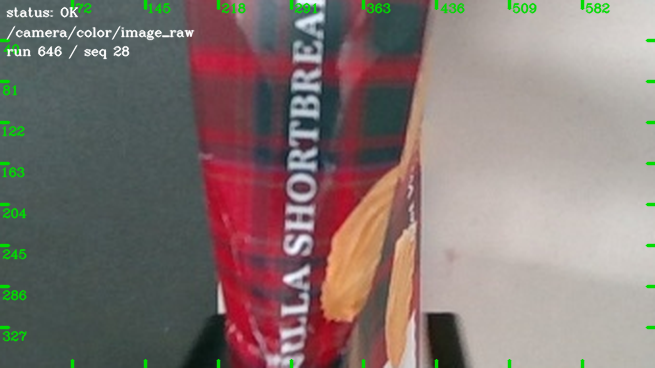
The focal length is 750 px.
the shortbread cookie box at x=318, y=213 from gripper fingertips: 65 mm
